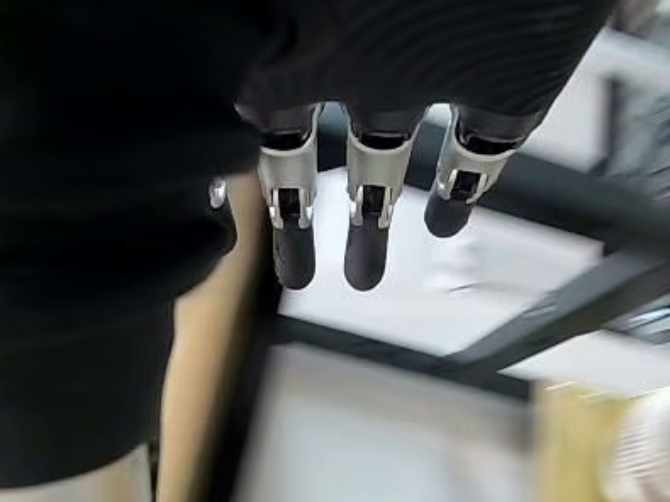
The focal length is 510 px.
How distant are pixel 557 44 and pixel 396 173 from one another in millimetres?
73

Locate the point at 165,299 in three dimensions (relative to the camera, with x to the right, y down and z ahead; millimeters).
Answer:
(-19, 6, 58)

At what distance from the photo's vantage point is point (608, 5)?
0.068 metres

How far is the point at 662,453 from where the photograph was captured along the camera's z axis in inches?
12.12

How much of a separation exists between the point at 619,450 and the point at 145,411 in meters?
0.356

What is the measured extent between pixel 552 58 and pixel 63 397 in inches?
2.99

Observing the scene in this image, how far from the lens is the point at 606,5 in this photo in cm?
6.8

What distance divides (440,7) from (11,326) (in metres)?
0.058

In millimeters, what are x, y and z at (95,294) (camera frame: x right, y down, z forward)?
(-24, 4, 51)

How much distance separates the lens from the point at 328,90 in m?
0.076

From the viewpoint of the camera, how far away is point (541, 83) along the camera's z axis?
79 millimetres

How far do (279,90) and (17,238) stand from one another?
41 mm

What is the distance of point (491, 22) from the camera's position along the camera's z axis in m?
0.067

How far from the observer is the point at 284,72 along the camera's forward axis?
0.225 ft

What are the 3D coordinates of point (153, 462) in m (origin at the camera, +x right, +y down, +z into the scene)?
(-0.025, 0.030, 0.068)

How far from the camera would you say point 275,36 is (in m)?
0.057

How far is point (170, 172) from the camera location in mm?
53
